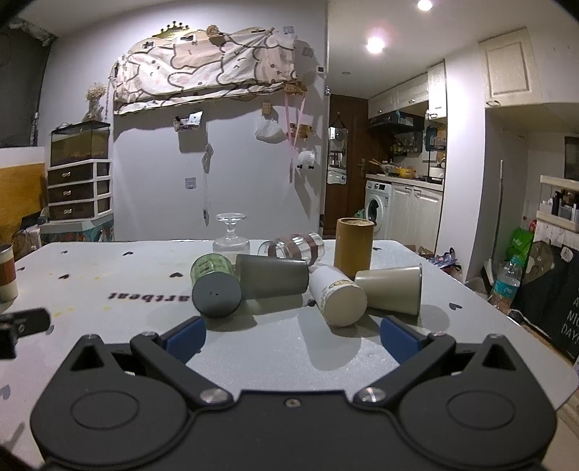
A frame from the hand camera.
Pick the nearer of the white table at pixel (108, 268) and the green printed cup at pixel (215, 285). green printed cup
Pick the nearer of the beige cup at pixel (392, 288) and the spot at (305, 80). beige cup at pixel (392, 288)
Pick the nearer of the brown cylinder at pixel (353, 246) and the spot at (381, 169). brown cylinder at pixel (353, 246)
